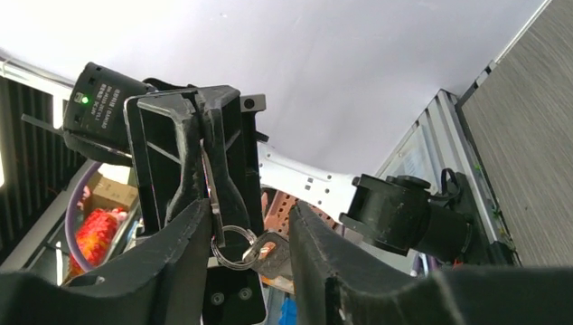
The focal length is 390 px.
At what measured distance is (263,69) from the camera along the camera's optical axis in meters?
0.736

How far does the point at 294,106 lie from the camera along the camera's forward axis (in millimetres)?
780

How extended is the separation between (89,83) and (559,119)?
0.459m

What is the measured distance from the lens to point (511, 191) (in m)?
0.461

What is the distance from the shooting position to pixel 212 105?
0.146 metres

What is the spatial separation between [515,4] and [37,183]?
431.3 cm

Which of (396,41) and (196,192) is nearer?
(196,192)

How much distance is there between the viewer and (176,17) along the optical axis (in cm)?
69.0

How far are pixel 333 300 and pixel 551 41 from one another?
1.806 ft

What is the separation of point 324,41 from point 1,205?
387.8 centimetres

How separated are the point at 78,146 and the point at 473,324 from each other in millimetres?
307

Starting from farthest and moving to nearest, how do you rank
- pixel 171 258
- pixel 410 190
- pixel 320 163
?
pixel 320 163, pixel 410 190, pixel 171 258

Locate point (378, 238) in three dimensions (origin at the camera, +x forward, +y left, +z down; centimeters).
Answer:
(44.3, -10.1, 8.4)

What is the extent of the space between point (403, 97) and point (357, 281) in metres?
0.709

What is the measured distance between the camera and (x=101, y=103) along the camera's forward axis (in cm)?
26.5

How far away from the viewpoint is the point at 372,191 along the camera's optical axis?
0.459 meters

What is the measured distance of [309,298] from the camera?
0.098 meters

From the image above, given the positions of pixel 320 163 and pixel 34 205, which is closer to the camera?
pixel 320 163

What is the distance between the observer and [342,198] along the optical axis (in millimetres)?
483

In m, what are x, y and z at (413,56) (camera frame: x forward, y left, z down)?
(0.684, -0.215, -0.181)

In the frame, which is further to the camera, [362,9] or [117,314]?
[362,9]

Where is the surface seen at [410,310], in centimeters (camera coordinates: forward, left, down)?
(4.4, -1.4, 1.6)

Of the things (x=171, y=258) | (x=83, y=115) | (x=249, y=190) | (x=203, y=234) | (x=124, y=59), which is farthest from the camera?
(x=124, y=59)
